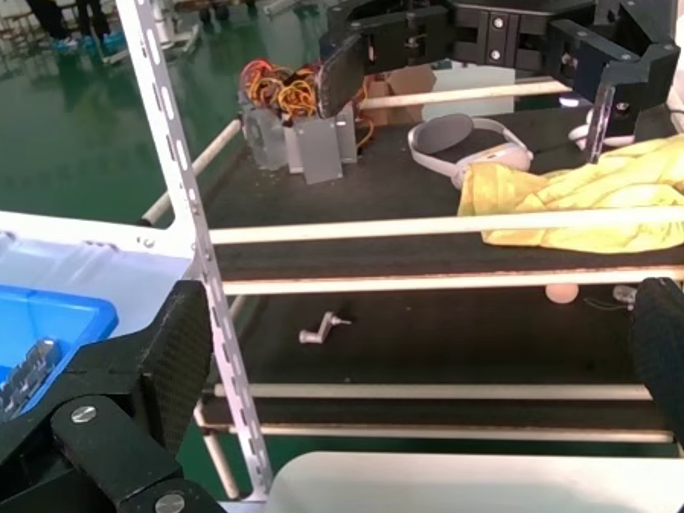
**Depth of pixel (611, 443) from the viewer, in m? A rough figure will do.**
1.44 m

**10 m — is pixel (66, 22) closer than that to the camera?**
yes

